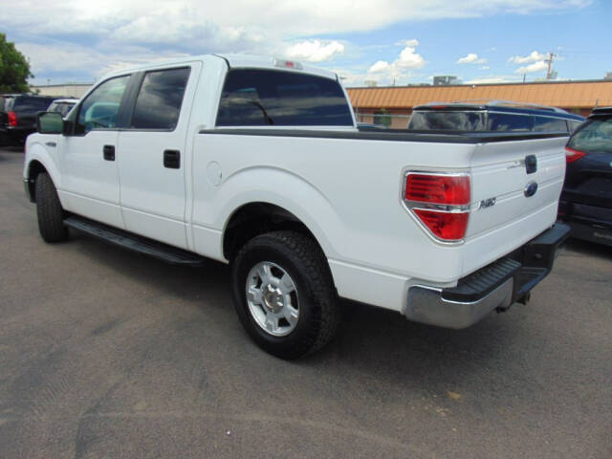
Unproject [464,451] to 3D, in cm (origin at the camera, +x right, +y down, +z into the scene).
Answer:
(78, 109, 231)

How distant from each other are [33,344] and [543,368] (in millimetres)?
3424

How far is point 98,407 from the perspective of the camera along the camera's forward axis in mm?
2588

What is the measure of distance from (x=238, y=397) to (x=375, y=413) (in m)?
0.78

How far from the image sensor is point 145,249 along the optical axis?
155 inches

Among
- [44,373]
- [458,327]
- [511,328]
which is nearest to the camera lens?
[458,327]

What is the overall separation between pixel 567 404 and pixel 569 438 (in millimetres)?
327

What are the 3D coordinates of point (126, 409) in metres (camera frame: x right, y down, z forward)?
(-0.98, 0.99, 2.58)

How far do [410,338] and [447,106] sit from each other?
529 centimetres

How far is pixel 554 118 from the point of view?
8812 millimetres

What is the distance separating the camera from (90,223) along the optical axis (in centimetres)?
488

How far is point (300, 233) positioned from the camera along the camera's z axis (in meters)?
2.99

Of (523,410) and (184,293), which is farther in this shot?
(184,293)

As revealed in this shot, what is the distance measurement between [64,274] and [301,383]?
2949mm

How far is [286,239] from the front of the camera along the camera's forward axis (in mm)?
2885

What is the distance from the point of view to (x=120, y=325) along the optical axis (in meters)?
3.55

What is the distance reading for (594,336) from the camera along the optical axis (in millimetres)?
3525

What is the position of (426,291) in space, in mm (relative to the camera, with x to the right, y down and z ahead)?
(593, 305, 2328)

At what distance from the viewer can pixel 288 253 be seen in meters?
2.82

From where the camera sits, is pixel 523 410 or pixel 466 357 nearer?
pixel 523 410

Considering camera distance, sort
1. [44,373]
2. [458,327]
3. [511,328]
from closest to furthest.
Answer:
[458,327] < [44,373] < [511,328]

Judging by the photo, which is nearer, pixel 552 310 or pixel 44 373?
pixel 44 373

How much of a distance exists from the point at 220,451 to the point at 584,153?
504cm
